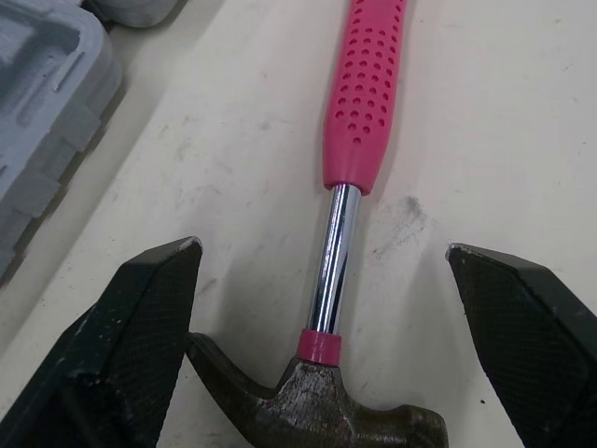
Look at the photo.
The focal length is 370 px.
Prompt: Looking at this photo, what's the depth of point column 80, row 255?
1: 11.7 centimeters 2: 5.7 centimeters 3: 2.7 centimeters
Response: 1

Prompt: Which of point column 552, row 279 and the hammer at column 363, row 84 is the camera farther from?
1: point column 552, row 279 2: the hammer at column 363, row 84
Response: 2

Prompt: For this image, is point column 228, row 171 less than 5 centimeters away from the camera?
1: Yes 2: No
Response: 2

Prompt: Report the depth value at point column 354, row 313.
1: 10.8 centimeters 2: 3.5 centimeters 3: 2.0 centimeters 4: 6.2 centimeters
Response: 1

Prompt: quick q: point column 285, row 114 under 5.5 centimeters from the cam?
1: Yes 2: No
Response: 2

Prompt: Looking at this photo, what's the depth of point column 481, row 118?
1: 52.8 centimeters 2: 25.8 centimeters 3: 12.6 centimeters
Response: 3

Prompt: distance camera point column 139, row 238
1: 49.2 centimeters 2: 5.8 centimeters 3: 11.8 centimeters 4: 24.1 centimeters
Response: 3

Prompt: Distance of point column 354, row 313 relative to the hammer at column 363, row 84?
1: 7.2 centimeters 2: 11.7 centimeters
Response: 1

